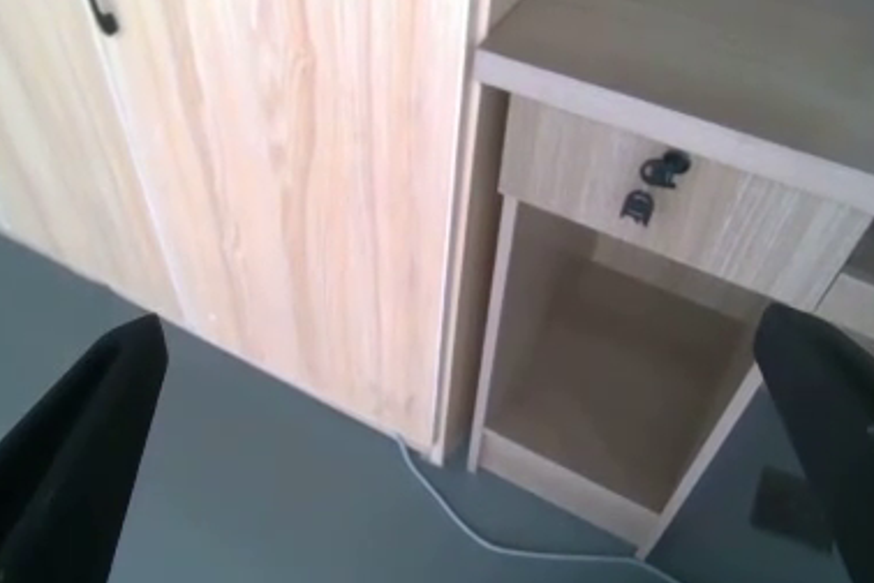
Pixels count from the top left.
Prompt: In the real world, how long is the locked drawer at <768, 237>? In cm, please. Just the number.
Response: 28.6

